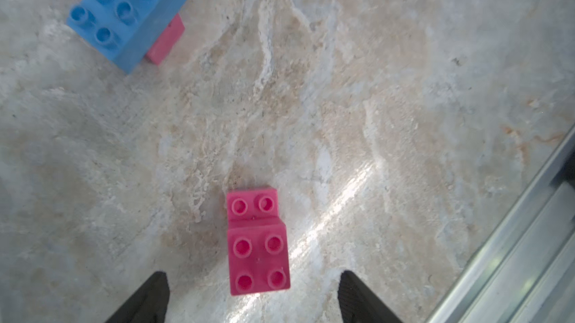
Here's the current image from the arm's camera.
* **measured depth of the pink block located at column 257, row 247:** 0.117 m.
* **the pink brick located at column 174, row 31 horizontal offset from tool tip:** Left by 0.053 m.
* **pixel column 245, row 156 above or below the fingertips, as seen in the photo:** Above.
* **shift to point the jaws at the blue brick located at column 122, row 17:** Left by 0.068 m, then up by 0.092 m.
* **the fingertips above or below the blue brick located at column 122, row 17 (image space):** Below.
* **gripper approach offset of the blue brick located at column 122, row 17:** 0.071 m.
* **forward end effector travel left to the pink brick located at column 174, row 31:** 0.106 m.
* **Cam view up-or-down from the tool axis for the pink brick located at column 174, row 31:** Up.
